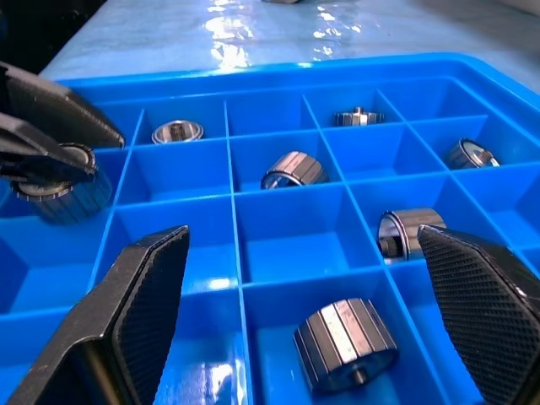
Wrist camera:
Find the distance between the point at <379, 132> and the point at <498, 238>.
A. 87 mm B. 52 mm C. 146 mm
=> A.
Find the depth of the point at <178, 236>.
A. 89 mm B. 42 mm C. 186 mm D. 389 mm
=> A.
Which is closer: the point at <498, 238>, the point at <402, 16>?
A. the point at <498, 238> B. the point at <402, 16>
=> A.
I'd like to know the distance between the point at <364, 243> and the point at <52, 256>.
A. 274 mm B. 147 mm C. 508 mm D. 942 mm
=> B.
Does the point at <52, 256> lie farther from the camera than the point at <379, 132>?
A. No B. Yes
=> A.
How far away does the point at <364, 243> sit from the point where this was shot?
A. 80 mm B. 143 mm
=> B.
